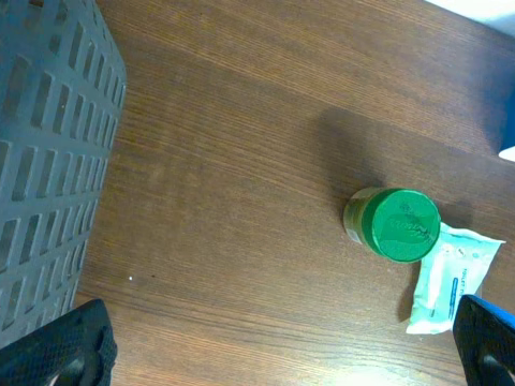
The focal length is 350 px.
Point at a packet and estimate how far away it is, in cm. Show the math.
Pixel: (454, 266)
Endpoints: (416, 334), (473, 232)
Size in the image = √((473 - 416)² + (334 - 232)²) = 117 px
Actual size ≈ 13.4 cm
Depth = focal length × actual size / size in the image = 350 × 13.4 / 117 = 40.1 cm
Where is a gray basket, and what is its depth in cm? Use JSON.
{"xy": [34, 79], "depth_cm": 16.1}
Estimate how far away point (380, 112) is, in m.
0.393
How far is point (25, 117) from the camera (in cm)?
16.1
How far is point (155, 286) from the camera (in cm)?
36.0
